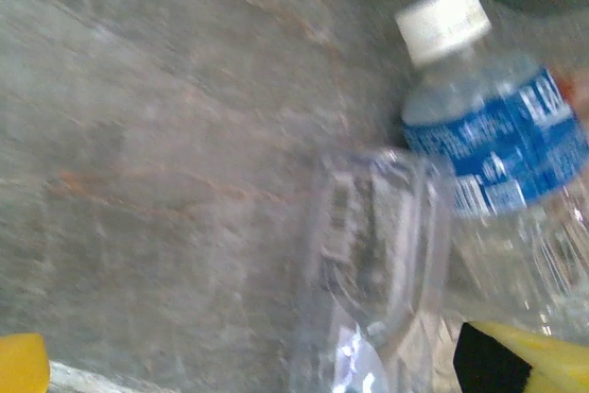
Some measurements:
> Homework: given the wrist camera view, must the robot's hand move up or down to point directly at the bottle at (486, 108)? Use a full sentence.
To be aimed dead at the bottle at (486, 108), I should move in my camera view up.
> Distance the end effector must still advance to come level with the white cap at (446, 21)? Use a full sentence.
Only counting the approach direction, the white cap at (446, 21) is forward of the fingertip plane by 104 millimeters.
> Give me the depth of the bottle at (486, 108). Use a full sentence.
Seen from the camera, the bottle at (486, 108) lies at a depth of 157 millimeters.
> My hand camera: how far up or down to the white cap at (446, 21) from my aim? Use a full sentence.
In the end effector frame, the vertical misalignment between the approach axis and the white cap at (446, 21) is 61 millimeters up.
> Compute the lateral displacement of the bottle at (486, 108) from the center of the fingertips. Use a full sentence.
With respect to the gripper tips, the lateral displacement of the bottle at (486, 108) is 90 millimeters to the right.
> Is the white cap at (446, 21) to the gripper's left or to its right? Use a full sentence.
The side of the gripper that the white cap at (446, 21) is on is the right.
